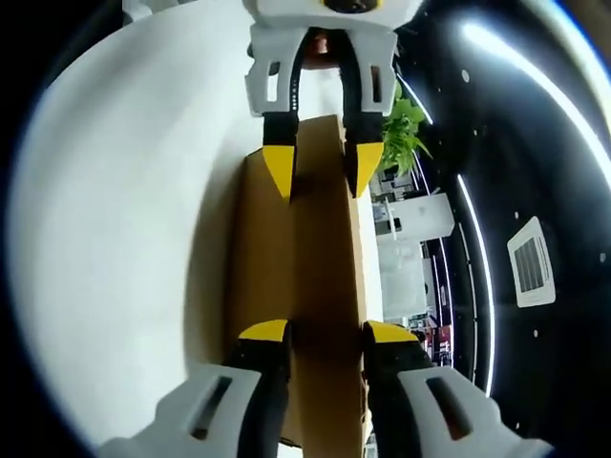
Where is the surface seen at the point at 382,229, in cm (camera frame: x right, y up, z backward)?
(129.7, 7.1, -401.9)

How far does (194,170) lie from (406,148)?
2.177ft

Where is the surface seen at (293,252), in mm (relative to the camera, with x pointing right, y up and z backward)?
(-17, -13, -131)

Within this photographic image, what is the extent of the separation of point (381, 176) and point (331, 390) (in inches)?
220.11

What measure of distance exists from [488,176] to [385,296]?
323.3 cm

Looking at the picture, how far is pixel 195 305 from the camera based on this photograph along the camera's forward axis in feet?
0.445

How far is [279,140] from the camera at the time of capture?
121 millimetres

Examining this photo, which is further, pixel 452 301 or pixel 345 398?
pixel 452 301

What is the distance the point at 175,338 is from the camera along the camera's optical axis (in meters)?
0.109

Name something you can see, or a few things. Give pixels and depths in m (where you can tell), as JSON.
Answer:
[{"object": "square white vent grille", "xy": [531, 260]}, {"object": "smooth white bench", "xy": [123, 218]}, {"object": "leafy green plant", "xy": [401, 128], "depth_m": 0.574}]

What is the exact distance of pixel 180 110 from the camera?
137 millimetres

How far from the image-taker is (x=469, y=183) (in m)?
3.160

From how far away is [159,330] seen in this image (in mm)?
99

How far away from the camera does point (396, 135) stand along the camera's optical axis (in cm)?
58.9

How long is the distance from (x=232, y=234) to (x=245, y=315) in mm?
89

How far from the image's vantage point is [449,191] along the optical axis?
4343 mm

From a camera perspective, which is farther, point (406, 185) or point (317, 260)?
point (406, 185)
